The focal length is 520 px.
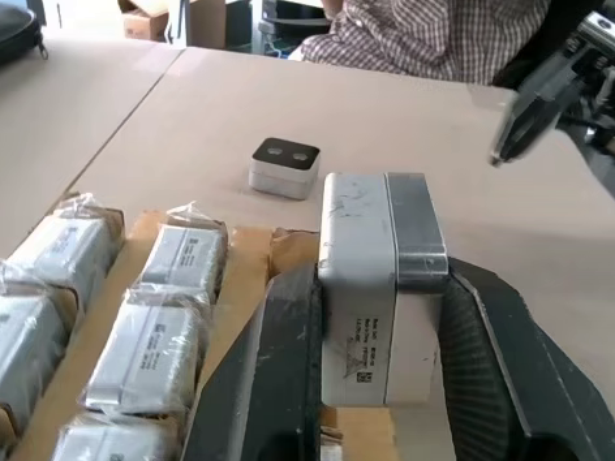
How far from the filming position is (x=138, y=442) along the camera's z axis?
127mm

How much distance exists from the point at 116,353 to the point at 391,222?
0.097 meters

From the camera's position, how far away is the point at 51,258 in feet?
0.596

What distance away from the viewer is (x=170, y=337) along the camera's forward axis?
0.510 feet

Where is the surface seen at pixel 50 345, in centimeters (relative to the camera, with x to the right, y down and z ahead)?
(-8.0, 3.6, 16.1)

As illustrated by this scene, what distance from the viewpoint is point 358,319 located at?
0.296 feet

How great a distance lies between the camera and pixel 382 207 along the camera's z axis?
9.6 cm

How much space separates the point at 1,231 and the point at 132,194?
0.073m

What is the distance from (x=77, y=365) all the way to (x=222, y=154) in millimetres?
232

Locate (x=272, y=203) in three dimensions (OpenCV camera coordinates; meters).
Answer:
(-0.021, -0.017, 0.324)

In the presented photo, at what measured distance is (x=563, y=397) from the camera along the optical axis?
0.198 ft

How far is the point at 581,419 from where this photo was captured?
59mm

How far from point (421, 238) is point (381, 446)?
0.275 ft

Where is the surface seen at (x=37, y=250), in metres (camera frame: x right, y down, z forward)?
(-0.096, 0.007, 0.184)

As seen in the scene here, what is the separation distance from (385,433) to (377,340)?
7.1 cm

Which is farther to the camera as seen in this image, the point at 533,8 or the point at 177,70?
the point at 533,8

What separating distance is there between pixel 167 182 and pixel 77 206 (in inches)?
4.83

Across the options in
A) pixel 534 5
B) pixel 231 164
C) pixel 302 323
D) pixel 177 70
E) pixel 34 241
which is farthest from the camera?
pixel 534 5

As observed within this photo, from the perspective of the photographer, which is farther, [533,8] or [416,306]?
[533,8]

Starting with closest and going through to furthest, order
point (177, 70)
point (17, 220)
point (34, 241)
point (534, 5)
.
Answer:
point (34, 241), point (17, 220), point (177, 70), point (534, 5)

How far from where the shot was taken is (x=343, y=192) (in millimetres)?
102

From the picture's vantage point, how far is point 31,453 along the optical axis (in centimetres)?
13.7

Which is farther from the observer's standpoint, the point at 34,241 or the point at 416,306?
the point at 34,241
